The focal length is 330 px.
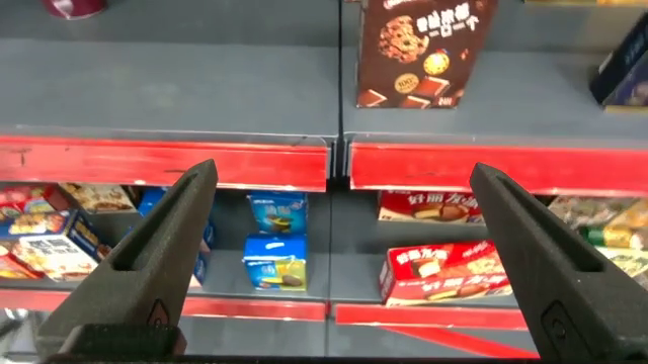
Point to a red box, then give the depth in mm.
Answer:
(447, 273), 471 mm

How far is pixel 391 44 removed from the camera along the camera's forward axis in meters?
0.232

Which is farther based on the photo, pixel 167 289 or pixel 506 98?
pixel 506 98

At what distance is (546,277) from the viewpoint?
82 millimetres

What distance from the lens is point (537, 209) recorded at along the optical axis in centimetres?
9.4

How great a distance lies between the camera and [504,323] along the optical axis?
54.9 centimetres

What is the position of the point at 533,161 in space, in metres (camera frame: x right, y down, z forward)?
(0.161, -0.015, 0.253)

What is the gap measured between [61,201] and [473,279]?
70.1 centimetres

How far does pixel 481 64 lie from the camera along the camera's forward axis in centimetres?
31.1

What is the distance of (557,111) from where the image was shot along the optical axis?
270mm

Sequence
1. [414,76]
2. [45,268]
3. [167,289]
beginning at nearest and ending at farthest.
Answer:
1. [167,289]
2. [414,76]
3. [45,268]

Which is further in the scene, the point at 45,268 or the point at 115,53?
the point at 45,268

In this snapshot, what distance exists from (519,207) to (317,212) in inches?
21.91

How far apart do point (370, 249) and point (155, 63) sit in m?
0.442

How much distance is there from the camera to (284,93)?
293 millimetres

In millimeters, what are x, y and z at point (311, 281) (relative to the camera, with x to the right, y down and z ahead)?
(-20, 171, 565)

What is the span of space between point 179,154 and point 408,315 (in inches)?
17.86

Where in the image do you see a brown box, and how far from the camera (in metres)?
(420,51), 0.234 metres

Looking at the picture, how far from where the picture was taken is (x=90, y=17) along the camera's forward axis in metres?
0.383
